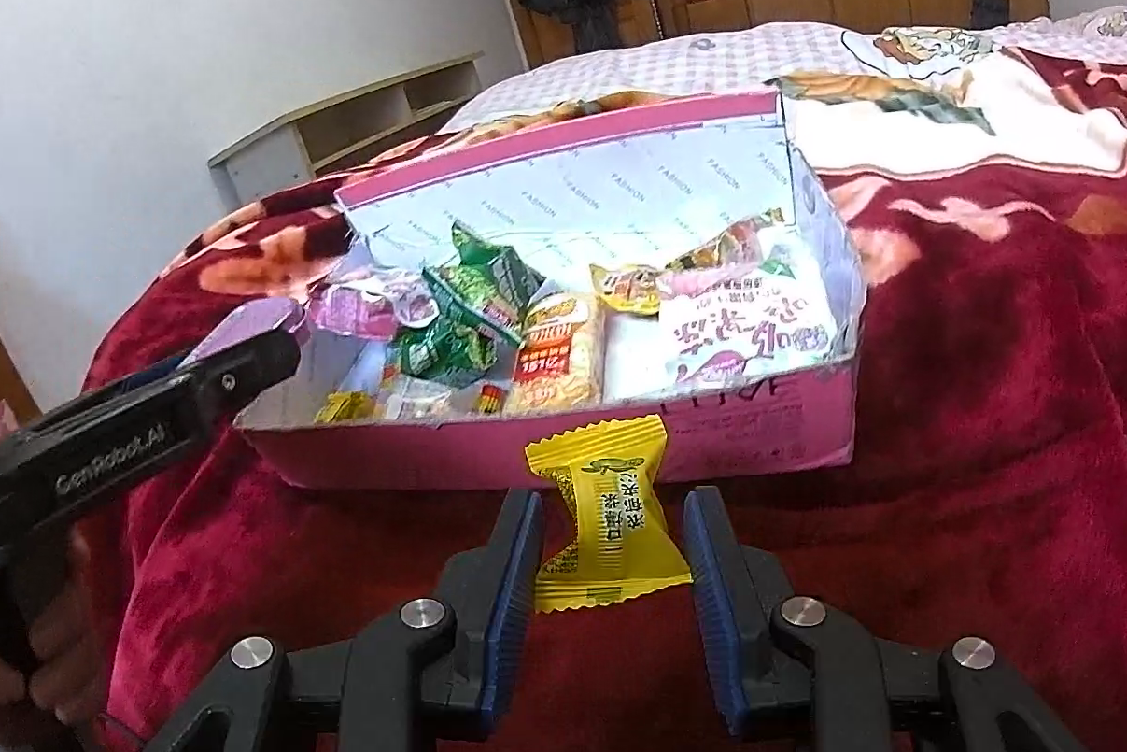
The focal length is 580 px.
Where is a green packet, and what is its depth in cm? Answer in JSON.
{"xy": [467, 318], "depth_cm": 25.3}
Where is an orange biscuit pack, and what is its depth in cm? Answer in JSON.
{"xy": [556, 355], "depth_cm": 24.5}
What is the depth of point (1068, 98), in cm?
43.6
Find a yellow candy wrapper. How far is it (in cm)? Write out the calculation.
Location: (607, 523)
Edges: (584, 429), (614, 604)
Size in the image = sqrt((614 - 584)^2 + (604 - 429)^2) = 178 px
Actual size: about 3.8 cm
Depth = focal length * actual size / size in the image = 580 * 3.8 / 178 = 12.4 cm
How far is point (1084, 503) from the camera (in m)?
0.126
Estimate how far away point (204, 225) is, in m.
1.318
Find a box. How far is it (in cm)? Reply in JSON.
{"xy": [738, 425], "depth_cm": 18.4}
